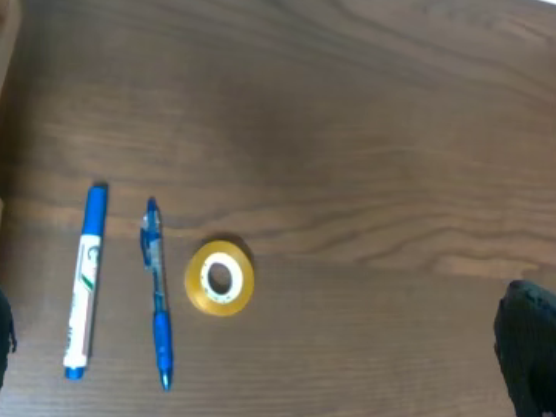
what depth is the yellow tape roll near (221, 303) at It's about 15.4 inches away.
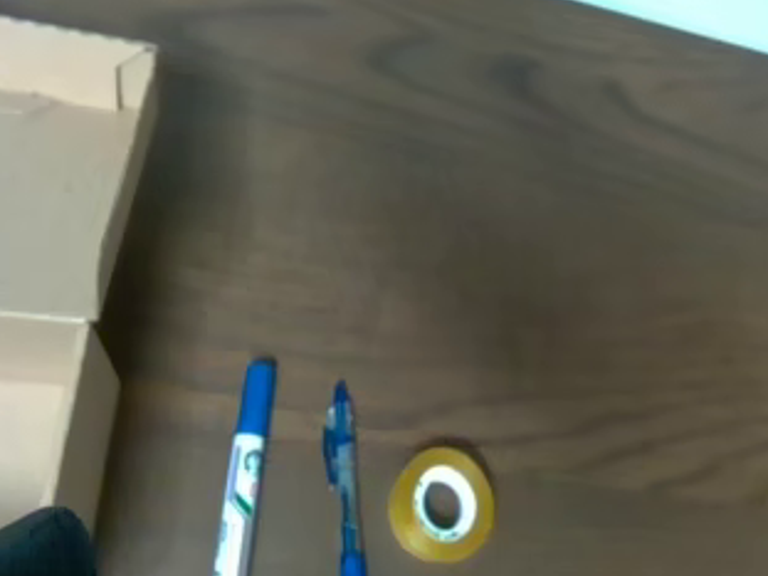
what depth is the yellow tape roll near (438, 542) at It's about 16.3 inches away.
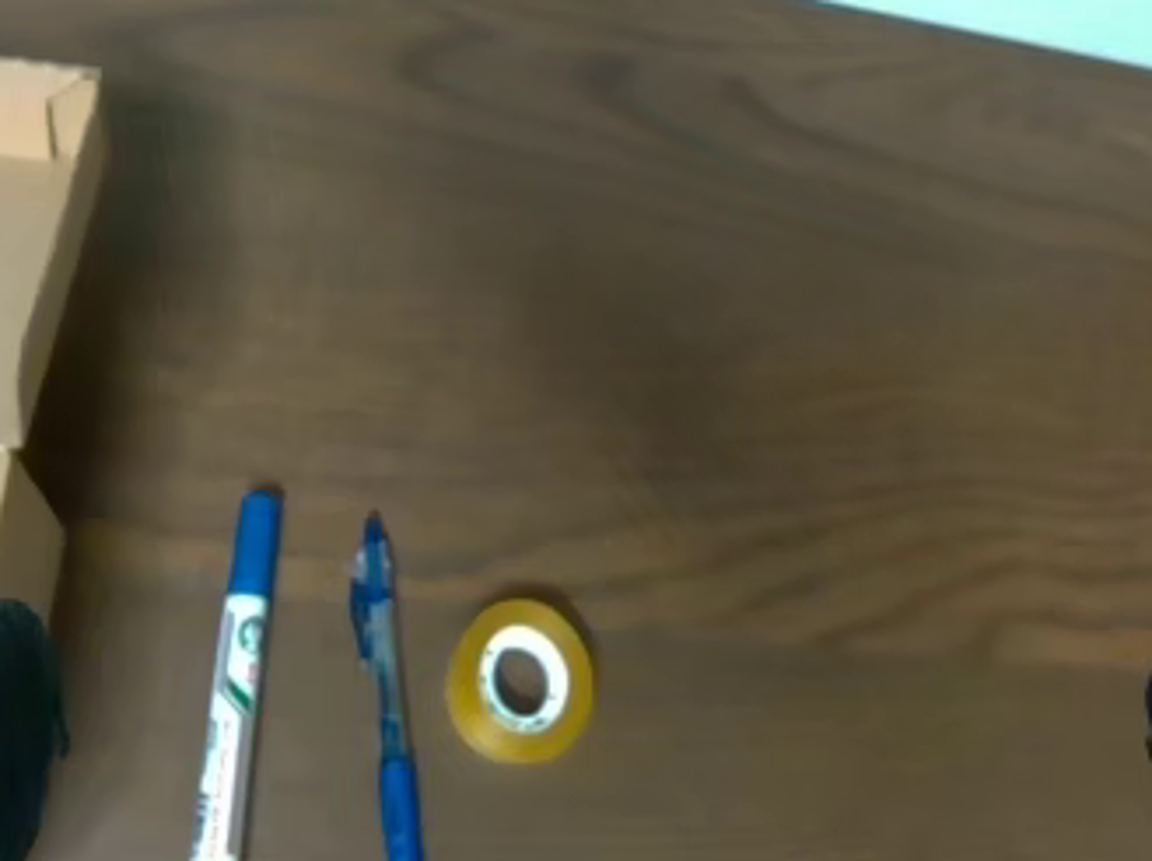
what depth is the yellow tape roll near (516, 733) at It's about 16.3 inches away.
